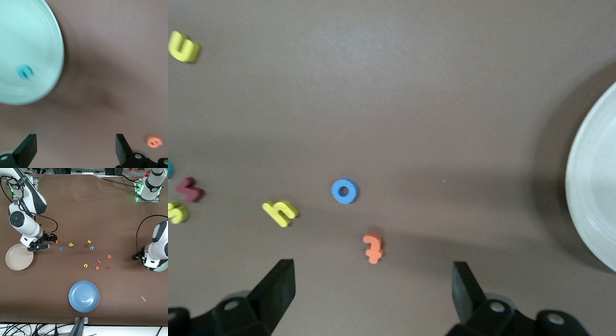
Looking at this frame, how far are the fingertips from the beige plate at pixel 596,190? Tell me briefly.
Estimated at 8.0 inches.

